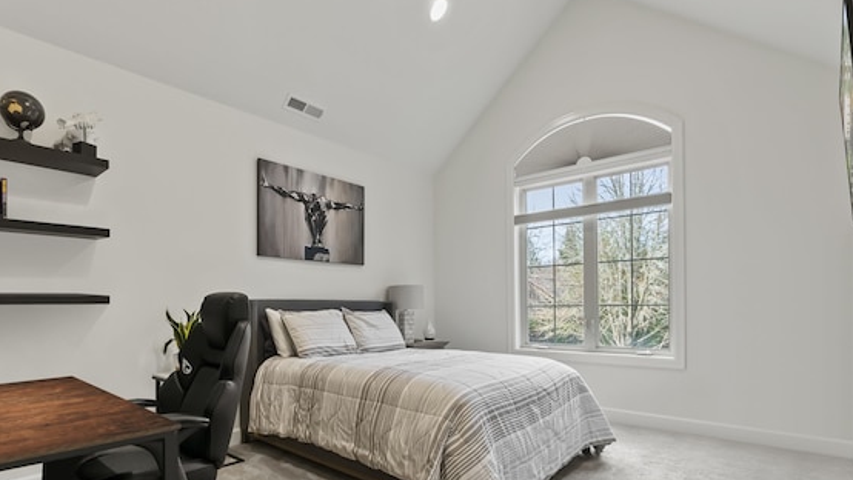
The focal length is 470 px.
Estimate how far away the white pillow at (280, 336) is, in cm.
355.5
